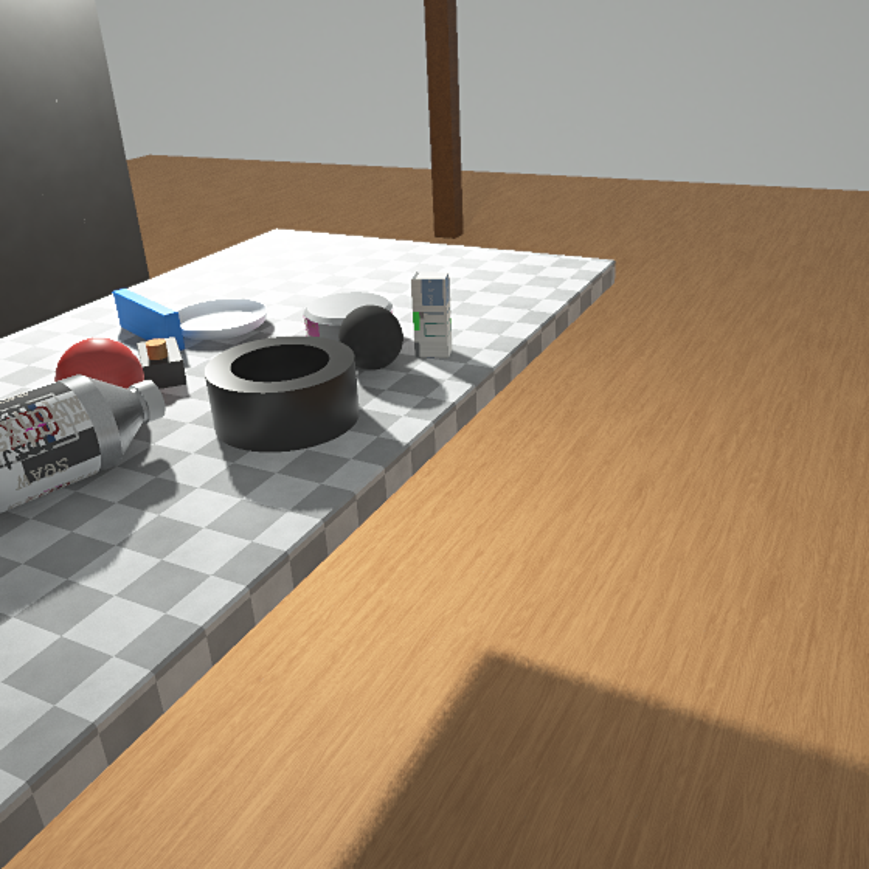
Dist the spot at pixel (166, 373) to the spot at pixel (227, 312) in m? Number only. 0.184
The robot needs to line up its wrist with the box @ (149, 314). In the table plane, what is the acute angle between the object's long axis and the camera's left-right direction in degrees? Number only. 48
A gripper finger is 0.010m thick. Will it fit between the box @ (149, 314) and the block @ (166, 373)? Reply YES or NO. YES
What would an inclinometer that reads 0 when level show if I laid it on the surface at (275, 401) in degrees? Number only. 88
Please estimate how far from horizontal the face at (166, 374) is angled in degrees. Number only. 90
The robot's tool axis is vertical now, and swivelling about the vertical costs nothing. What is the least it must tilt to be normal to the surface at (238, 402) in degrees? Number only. 90
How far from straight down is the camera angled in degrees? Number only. 63
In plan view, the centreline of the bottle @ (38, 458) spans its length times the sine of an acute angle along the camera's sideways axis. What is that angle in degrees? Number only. 45
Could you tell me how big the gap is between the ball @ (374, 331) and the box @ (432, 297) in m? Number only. 0.014
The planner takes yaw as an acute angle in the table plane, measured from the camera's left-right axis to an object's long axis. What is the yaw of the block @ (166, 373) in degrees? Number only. 69
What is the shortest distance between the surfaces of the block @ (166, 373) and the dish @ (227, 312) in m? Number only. 0.035
